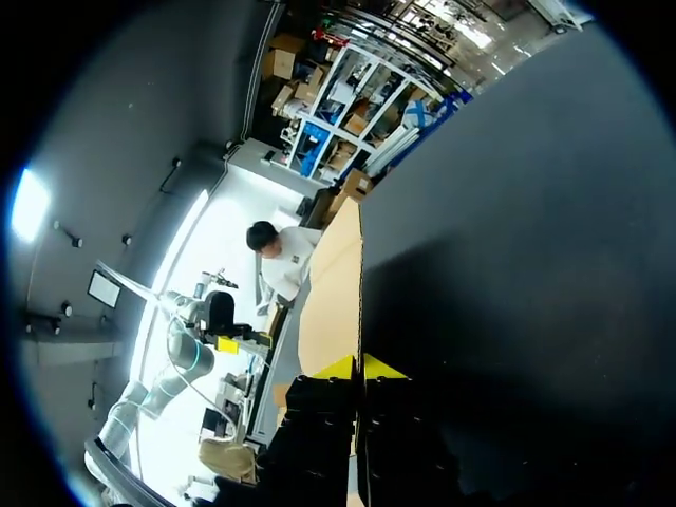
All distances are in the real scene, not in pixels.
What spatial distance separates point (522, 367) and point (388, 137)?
8.289ft

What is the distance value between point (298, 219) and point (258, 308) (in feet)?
4.606

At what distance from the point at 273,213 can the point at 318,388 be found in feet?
11.898

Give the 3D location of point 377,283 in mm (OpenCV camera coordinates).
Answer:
(30, 17, 288)

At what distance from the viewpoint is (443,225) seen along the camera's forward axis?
209mm

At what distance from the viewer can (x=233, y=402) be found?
2330 millimetres

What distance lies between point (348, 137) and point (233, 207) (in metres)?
2.093

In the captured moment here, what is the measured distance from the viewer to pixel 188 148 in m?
2.444

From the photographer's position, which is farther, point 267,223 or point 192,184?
point 192,184

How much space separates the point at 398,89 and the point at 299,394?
2529 millimetres

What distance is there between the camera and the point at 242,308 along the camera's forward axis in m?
2.861

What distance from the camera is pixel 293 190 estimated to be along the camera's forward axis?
3320 mm

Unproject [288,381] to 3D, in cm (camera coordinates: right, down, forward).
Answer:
(-16.0, 26.9, 47.5)

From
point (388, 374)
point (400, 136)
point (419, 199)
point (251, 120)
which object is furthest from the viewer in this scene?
point (251, 120)

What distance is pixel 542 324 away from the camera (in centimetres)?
8.5

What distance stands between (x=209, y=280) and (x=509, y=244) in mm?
2007

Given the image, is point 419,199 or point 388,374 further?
point 419,199

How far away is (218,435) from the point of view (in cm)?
196.1

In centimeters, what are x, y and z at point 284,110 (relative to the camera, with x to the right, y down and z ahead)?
(-89.9, -205.2, 219.6)

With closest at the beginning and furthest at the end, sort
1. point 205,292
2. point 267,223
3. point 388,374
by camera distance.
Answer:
point 388,374 < point 267,223 < point 205,292

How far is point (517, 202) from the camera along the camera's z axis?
128 millimetres

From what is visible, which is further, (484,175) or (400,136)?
(400,136)

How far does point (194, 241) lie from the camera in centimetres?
273.9
